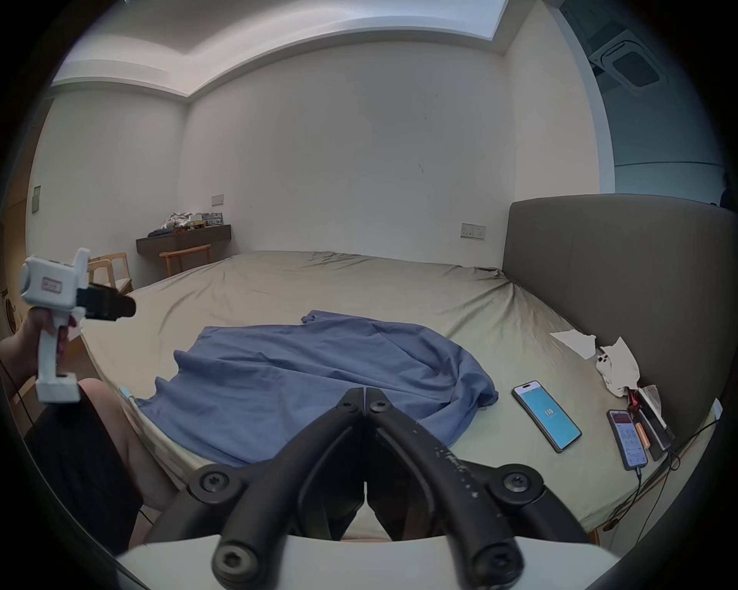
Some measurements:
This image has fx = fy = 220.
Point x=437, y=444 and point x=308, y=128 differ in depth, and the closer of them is point x=437, y=444.
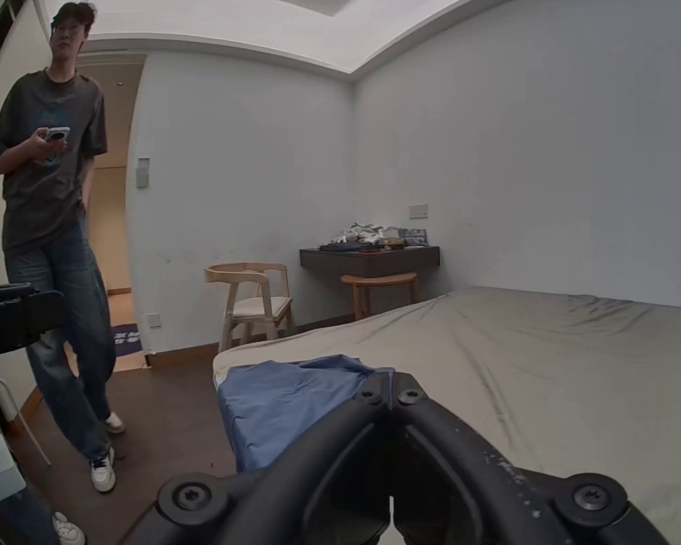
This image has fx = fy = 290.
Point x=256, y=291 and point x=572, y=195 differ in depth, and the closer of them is point x=572, y=195.
